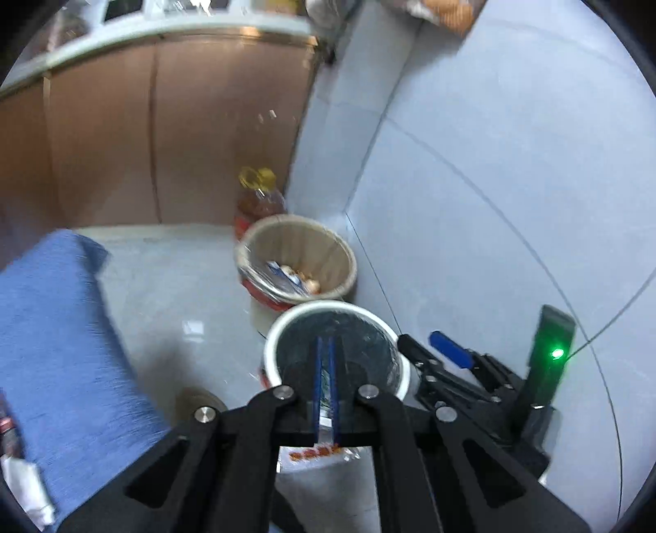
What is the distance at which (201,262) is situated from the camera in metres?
0.811

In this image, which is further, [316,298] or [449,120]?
[316,298]

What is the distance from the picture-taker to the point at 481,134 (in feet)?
0.893

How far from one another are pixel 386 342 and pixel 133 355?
0.668 m

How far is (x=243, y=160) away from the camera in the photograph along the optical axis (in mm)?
678

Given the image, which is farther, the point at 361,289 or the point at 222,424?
the point at 361,289

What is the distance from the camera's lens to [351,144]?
54.8 centimetres

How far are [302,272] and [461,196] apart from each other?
0.533 meters

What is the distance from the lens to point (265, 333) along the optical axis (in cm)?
67.7

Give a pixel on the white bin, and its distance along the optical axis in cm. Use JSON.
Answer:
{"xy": [274, 340], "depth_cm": 38.8}

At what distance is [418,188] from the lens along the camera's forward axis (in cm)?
42.2

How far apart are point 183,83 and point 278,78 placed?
263 millimetres

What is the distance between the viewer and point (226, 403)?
0.547 metres

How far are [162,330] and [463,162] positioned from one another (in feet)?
2.697

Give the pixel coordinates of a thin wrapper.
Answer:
[326,379]

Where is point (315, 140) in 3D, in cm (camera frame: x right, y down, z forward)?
(-2.2, -32.0, 53.6)

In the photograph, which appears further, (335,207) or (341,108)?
(335,207)

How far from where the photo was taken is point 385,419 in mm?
64

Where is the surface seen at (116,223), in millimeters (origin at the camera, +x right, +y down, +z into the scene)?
(-778, -196, 685)
